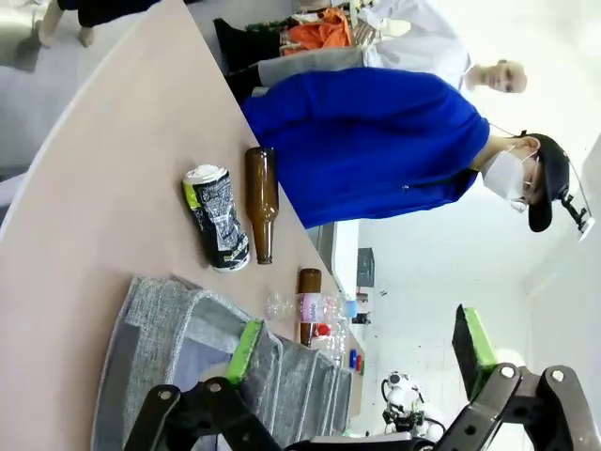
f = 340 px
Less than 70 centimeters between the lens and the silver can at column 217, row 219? Yep
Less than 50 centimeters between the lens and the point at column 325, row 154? Nope
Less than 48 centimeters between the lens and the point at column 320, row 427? Nope
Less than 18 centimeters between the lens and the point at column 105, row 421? Nope
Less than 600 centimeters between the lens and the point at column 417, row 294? Yep
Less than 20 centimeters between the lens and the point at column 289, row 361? Nope
